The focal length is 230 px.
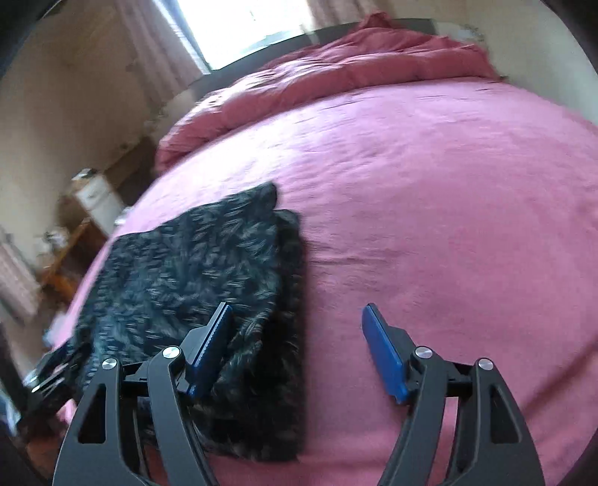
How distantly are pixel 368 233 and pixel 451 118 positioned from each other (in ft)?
1.039

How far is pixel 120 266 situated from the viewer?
0.216m

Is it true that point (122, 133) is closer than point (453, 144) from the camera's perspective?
No

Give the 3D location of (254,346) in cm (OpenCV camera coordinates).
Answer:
(-2.1, 4.5, 9.9)

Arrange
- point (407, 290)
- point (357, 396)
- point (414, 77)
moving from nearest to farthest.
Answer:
point (357, 396), point (407, 290), point (414, 77)

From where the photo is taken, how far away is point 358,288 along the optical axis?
15.5 centimetres

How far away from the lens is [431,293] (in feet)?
0.425

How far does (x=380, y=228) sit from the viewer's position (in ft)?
0.604

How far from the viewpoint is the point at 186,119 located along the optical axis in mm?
861

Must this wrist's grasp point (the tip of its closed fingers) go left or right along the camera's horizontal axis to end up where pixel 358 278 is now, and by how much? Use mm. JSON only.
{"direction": "right", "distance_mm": 42}

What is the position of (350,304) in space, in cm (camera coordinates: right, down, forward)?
(3.4, 3.7, 14.8)

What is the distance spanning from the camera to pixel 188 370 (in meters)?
0.068

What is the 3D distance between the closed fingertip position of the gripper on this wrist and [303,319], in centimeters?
2.6

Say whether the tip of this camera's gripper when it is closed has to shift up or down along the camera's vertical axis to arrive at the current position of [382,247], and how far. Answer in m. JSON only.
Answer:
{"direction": "up", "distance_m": 0.038}

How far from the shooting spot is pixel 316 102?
25.98 inches

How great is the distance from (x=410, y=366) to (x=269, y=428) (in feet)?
0.244

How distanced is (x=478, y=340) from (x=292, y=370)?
108 millimetres

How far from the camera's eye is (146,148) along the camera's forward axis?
1606 millimetres

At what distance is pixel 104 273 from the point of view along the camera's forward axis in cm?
23.1

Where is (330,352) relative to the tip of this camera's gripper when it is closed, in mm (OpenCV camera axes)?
(18, 26, 1)

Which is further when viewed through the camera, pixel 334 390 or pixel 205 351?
pixel 334 390

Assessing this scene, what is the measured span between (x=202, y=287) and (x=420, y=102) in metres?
0.540

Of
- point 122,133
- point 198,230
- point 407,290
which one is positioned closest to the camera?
point 407,290

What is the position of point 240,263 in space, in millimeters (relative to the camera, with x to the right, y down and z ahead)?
(-37, 8, 142)

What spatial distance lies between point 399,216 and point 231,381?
0.575 ft

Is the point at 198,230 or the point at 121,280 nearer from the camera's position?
the point at 198,230

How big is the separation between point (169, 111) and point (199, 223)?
1.892 metres
